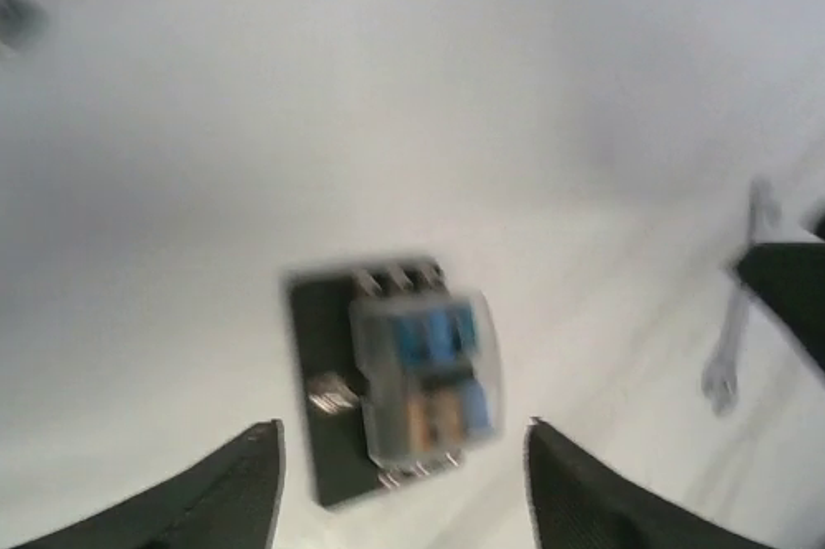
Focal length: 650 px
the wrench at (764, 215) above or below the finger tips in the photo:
above
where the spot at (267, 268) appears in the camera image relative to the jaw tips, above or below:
above
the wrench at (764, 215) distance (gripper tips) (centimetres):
40.1
